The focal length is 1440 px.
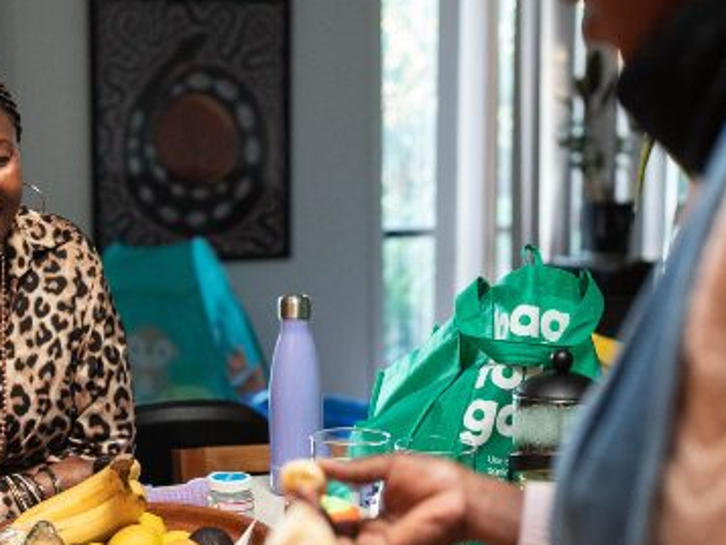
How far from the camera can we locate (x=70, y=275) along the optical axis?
248 centimetres

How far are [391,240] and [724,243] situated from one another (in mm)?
6400

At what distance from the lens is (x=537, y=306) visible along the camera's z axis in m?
2.07

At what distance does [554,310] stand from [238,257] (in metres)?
4.36

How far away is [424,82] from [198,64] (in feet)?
4.28

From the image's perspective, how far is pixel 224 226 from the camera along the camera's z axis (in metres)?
6.32

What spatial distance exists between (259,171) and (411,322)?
1.31 m

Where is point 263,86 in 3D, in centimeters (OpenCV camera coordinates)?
(-44, -81, 637)

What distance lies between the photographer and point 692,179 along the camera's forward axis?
2.80ft

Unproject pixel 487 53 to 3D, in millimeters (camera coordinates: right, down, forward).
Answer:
(569, -1011, 6860)

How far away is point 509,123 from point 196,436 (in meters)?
3.91

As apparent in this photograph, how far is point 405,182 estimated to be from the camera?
7.10 metres

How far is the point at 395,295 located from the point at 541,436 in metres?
5.24

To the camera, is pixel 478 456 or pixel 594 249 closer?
pixel 478 456

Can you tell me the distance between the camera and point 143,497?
191 cm

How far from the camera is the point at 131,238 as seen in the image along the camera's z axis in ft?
20.0

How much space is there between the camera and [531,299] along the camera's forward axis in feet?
6.82

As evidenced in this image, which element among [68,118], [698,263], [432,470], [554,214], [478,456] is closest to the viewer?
[698,263]

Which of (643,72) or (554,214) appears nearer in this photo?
(643,72)

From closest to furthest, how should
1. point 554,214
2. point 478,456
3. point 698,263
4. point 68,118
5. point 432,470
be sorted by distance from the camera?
point 698,263 < point 432,470 < point 478,456 < point 68,118 < point 554,214

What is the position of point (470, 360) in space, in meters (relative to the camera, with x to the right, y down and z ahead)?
(0.16, 0.13, 2.13)

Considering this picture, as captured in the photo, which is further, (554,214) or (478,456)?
(554,214)

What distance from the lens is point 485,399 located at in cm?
204
